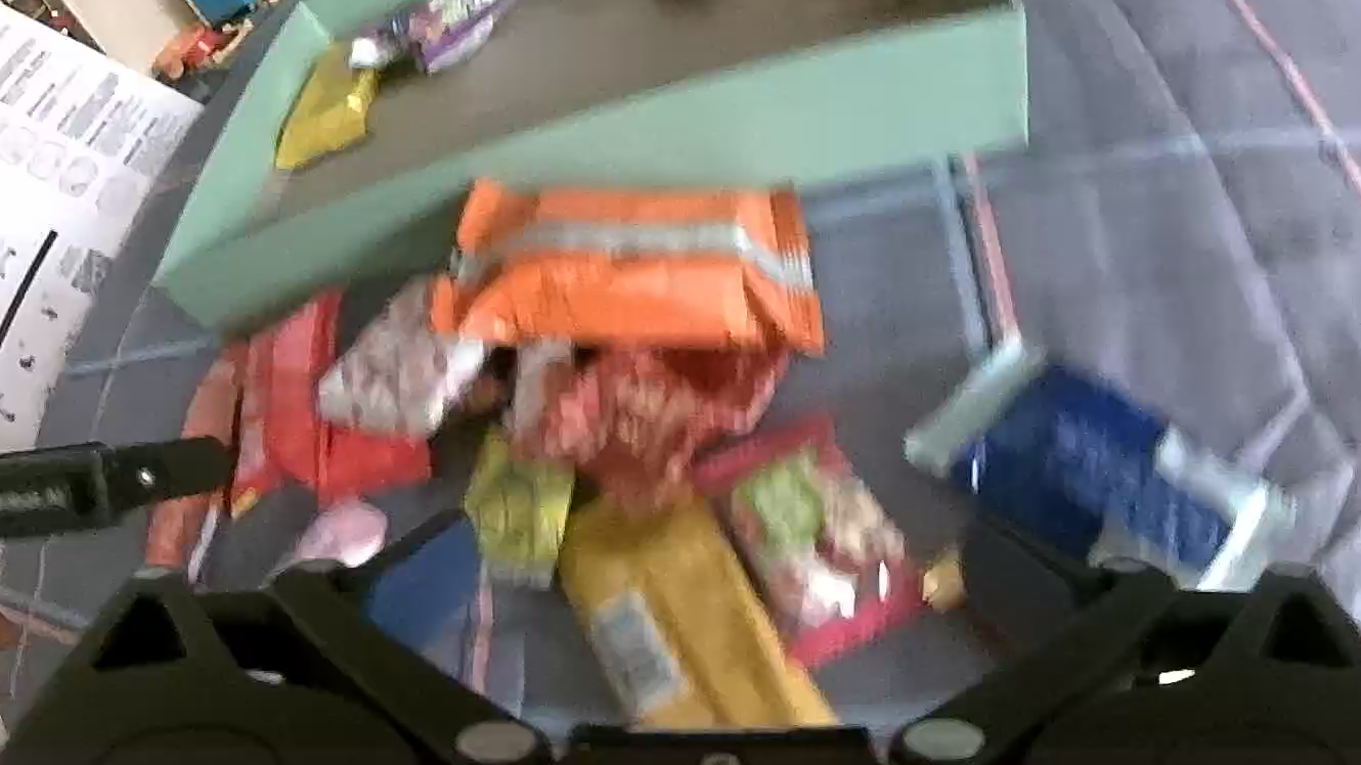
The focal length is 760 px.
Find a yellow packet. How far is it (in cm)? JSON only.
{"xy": [332, 109], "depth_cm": 37.3}
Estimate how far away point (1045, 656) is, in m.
0.065
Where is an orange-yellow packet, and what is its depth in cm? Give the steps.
Position in the image: (582, 266)
Opposite edges: (456, 261), (811, 273)
Apparent span = sqrt((811 - 456)**2 + (273 - 261)**2) = 355 px
Actual span ~ 11.1 cm
Distance = focal length * actual span / apparent span = 760 * 11.1 / 355 = 23.8 cm
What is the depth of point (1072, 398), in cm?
18.4
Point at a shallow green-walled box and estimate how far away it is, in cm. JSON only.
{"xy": [787, 77], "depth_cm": 22.7}
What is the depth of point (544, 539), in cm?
21.1
